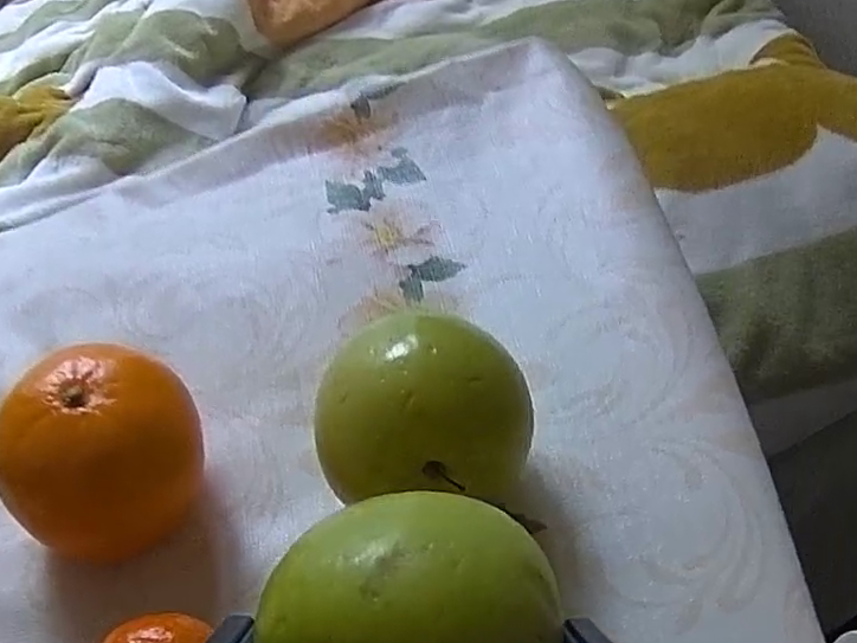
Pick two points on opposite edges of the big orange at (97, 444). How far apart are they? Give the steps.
Physical size ≈ 5.5 cm
Edges: (97, 343), (97, 561)
Size in pixels = 561 - 343 = 218 px
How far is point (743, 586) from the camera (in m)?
0.193
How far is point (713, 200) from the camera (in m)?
0.435
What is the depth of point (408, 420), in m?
0.197
